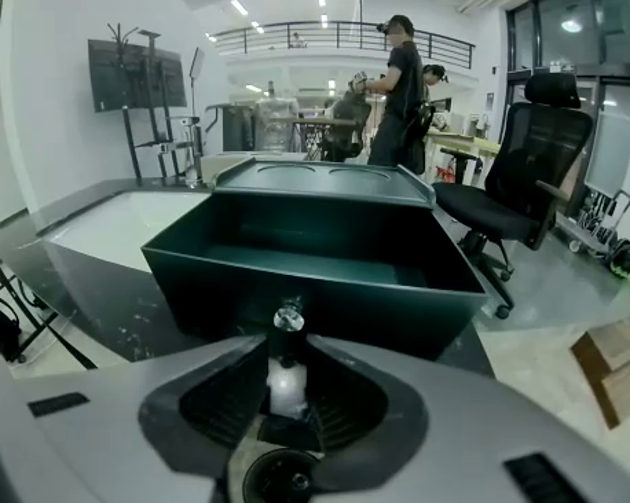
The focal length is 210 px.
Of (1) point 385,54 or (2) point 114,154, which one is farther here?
(1) point 385,54

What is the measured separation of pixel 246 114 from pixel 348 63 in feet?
11.271

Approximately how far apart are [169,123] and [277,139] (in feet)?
4.407

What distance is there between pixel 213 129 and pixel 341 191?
3.185 m

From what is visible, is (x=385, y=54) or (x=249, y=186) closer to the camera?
(x=249, y=186)

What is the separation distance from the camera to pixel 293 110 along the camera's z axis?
2356 mm

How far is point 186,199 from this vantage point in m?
0.448

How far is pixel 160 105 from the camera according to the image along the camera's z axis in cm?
145.1

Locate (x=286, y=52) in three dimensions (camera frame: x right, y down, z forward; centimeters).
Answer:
(-52.0, -476.3, 372.9)

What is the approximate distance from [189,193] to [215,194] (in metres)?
0.307

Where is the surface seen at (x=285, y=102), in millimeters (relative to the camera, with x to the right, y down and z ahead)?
(-319, -1834, 2176)

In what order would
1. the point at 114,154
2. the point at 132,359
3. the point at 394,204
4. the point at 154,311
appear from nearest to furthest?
the point at 132,359
the point at 154,311
the point at 394,204
the point at 114,154

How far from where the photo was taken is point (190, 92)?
1965 millimetres

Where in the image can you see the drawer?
(314, 259)

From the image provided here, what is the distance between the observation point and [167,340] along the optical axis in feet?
0.436

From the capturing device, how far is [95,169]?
1.173 metres

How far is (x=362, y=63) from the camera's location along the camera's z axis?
12.933 feet

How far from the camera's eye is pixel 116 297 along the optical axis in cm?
15.2
